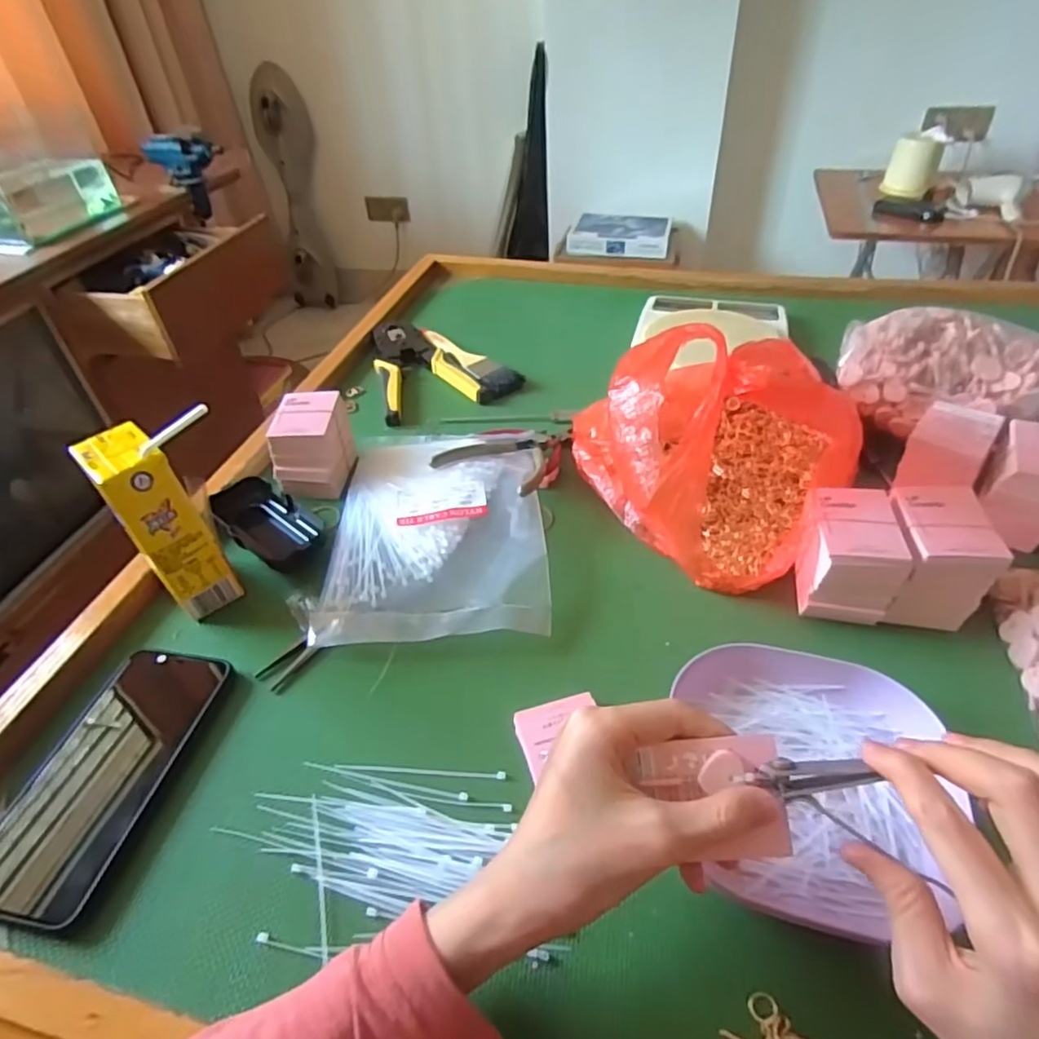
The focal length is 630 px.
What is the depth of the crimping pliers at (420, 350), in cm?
68.5
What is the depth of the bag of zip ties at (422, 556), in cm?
50.0
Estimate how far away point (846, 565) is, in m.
0.393
